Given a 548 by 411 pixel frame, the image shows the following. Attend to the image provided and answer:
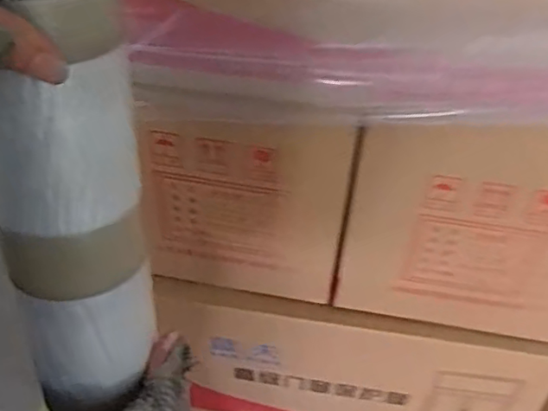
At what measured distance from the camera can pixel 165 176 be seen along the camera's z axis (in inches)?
25.48

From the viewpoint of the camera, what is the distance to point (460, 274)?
0.67 metres

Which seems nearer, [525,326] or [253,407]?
[525,326]

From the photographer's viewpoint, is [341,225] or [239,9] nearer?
[239,9]

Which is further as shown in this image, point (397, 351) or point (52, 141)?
point (397, 351)

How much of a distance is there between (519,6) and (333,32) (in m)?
0.14

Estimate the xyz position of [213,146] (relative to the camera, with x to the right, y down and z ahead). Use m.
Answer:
(-0.062, -0.061, 0.599)

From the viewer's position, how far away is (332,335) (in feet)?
2.53

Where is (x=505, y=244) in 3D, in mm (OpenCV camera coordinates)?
(253, 43, 626)

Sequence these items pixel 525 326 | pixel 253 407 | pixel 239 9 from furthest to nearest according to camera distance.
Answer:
pixel 253 407 → pixel 525 326 → pixel 239 9

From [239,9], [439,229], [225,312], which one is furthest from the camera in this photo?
[225,312]

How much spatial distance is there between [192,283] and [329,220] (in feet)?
0.75

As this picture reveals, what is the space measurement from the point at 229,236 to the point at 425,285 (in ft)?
0.80

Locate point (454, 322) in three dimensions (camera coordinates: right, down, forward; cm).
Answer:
(22.7, 14.7, 72.8)

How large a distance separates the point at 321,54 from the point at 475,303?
15.11 inches

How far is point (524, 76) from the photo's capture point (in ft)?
1.52

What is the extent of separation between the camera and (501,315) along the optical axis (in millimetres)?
702

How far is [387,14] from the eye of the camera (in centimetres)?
45.2

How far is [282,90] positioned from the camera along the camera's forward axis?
51.5 centimetres

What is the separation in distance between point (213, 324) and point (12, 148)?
1.758ft

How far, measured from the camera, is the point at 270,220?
2.169 feet

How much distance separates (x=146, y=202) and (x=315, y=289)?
0.779ft

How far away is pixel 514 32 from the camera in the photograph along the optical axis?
439 mm
